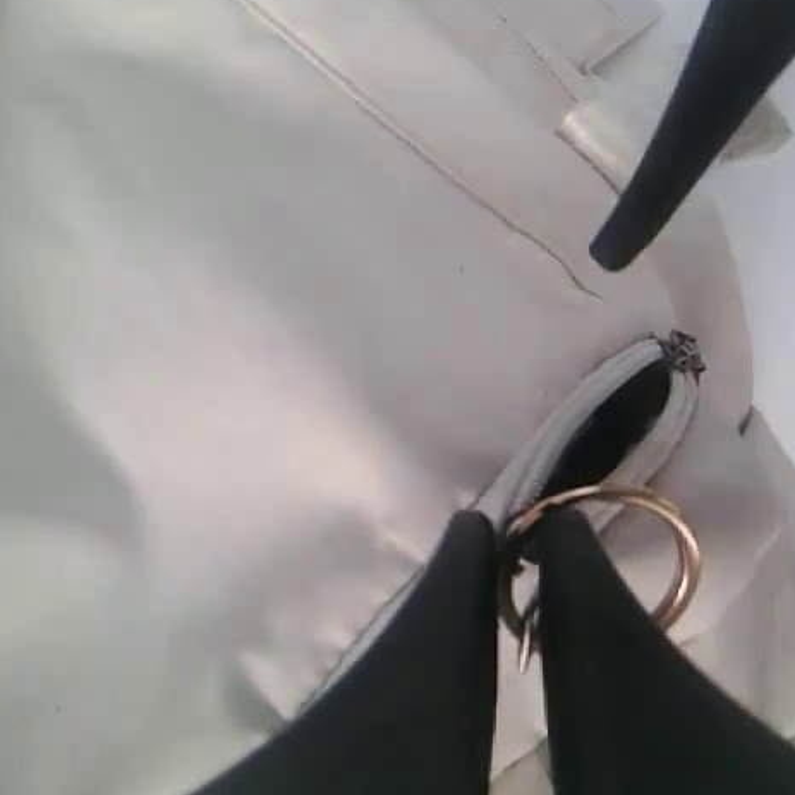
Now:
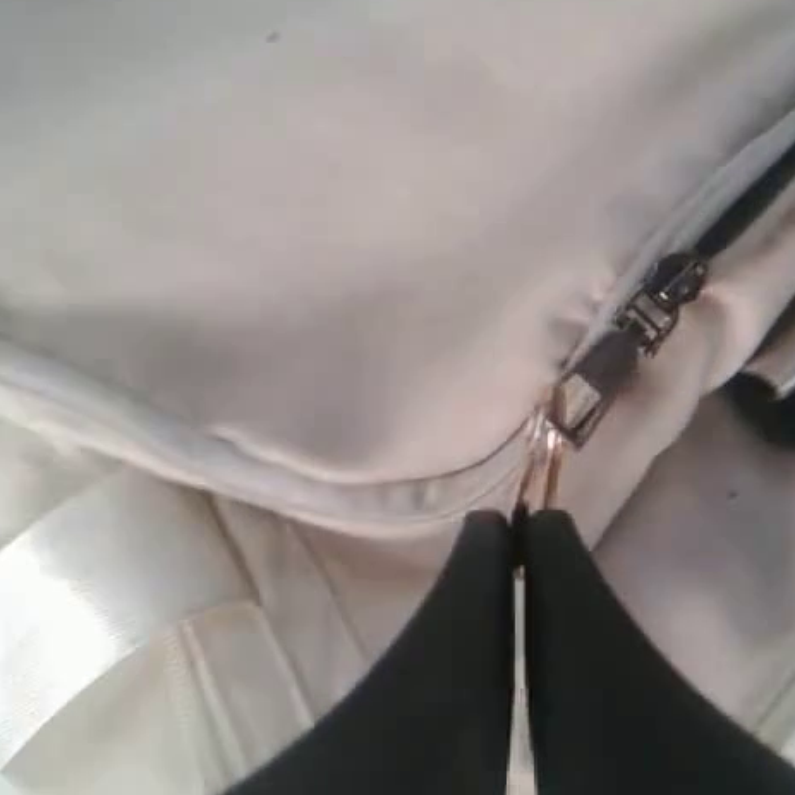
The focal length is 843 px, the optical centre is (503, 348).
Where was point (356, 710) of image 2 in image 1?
on the gripper
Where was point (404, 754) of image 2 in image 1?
on the gripper
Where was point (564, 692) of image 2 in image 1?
on the gripper
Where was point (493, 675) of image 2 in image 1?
on the gripper
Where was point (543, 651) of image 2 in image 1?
on the gripper
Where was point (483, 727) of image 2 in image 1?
on the gripper
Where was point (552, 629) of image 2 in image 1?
on the gripper
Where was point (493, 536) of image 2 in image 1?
on the gripper
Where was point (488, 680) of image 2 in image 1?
on the gripper
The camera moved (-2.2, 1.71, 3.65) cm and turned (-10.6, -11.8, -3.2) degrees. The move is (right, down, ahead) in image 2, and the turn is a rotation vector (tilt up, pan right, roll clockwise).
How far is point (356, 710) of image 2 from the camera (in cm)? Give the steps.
In image 1: it moves with the camera, so can't triangulate
Estimated depth ≈ 7.2 cm
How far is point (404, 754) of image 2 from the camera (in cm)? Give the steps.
In image 1: it moves with the camera, so can't triangulate
Estimated depth ≈ 6.4 cm
